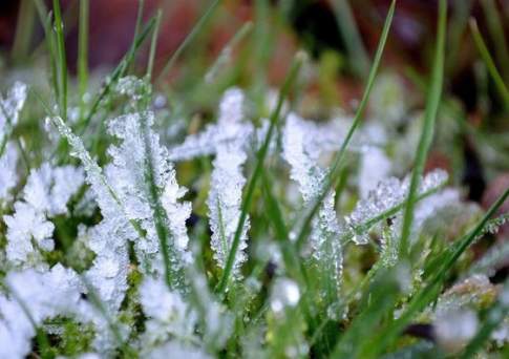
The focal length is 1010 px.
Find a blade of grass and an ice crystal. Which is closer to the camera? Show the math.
Blade of grass: at (259, 168), depth ≈ 16.1 cm
Ice crystal: at (228, 186), depth ≈ 18.1 cm
Compare the depths: 16.1 < 18.1
Answer: blade of grass
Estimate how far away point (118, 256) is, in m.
0.17
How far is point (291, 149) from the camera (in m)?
0.20
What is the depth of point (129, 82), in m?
0.20
